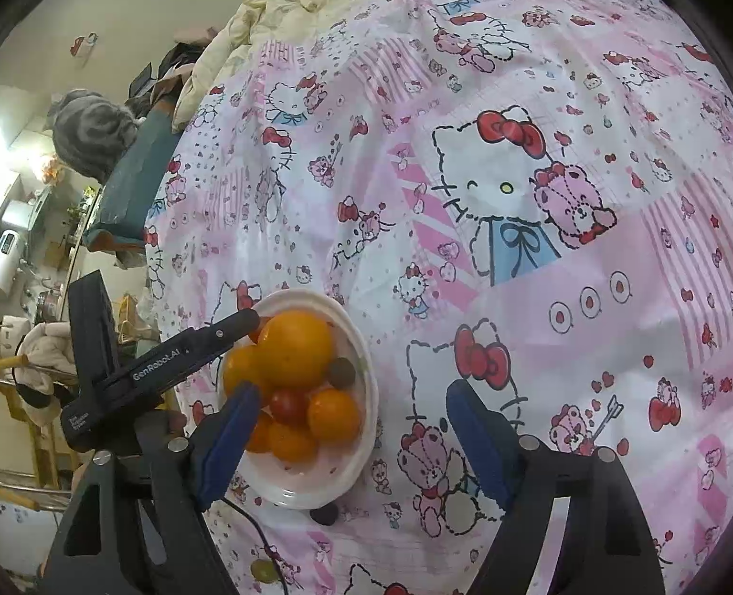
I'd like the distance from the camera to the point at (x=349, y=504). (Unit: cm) 19.7 cm
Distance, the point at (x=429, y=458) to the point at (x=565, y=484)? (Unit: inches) 5.1 in
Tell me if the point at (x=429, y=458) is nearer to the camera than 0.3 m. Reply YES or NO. YES
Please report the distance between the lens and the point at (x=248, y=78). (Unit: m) 0.420 m
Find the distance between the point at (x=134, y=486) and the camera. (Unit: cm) 5.2 cm
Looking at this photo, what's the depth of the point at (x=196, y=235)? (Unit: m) 0.396 m
